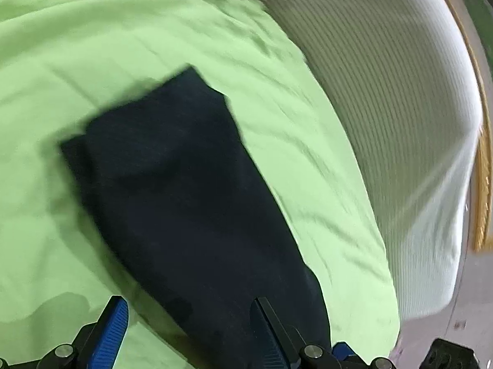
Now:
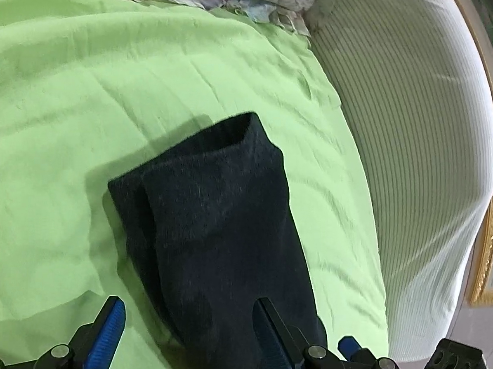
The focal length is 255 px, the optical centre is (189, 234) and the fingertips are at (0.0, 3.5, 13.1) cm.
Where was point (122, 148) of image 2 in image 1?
[70, 116]
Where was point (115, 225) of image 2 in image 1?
[70, 183]
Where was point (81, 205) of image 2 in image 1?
[38, 169]
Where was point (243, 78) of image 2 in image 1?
[190, 43]
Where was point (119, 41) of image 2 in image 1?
[60, 29]
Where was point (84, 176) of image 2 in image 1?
[38, 143]
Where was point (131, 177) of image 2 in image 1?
[78, 138]
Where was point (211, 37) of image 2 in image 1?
[151, 11]
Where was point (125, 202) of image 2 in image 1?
[73, 159]
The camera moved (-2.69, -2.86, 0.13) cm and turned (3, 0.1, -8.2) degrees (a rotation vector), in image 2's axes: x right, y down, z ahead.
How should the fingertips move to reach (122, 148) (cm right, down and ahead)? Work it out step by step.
In image 1: (70, 116)
Lens distortion: too large to triangulate
Depth ~ 14.5 cm
Right of the camera ~ -4.1 cm
Down from the camera ~ -5.2 cm
From the fingertips = (right, down, depth) - fingertips = (-4.1, -5.2, 14.5) - (0.0, 3.5, 13.1) = (-4.1, -8.7, 1.4) cm
Would closing now pinch that exact spot? no
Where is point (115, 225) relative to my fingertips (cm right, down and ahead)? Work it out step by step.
In image 1: (70, 183)
Lens distortion: too large to triangulate
Depth ~ 14.2 cm
Right of the camera ~ -4.3 cm
Down from the camera ~ -0.5 cm
From the fingertips = (right, down, depth) - fingertips = (-4.3, -0.5, 14.2) - (0.0, 3.5, 13.1) = (-4.3, -4.0, 1.1) cm
Would closing now pinch that exact spot? no
